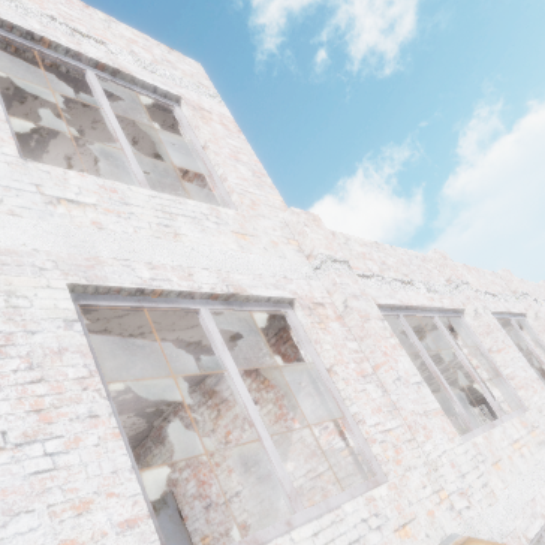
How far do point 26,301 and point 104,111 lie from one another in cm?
327

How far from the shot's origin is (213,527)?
6632 millimetres

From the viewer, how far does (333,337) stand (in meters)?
5.37

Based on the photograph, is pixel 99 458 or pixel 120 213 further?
pixel 120 213

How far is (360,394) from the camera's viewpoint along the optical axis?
195 inches

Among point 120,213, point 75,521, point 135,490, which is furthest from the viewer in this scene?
point 120,213

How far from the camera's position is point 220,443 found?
6.66 m

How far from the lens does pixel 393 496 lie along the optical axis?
4145 mm

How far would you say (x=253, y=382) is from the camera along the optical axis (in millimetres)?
6319

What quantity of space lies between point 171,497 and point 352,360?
416 cm

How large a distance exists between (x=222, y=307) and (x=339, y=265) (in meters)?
2.14

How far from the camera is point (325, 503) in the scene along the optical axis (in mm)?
3733

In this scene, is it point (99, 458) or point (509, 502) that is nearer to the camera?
point (99, 458)

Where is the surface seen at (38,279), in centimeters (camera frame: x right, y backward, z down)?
(-162, -340, 7)

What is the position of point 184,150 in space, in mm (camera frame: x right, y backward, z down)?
(-1396, -8172, -1884)

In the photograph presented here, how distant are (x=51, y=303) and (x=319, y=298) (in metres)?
3.22

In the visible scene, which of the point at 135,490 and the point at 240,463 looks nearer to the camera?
the point at 135,490

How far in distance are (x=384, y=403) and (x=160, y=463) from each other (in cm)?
431

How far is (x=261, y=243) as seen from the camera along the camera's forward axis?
19.0ft

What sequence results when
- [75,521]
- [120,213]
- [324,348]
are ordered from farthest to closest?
[324,348] > [120,213] > [75,521]

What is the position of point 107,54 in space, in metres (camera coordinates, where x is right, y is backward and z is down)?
(-2.03, -6.50, -2.62)

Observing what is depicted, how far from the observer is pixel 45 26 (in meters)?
5.96

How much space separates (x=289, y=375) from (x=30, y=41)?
472cm
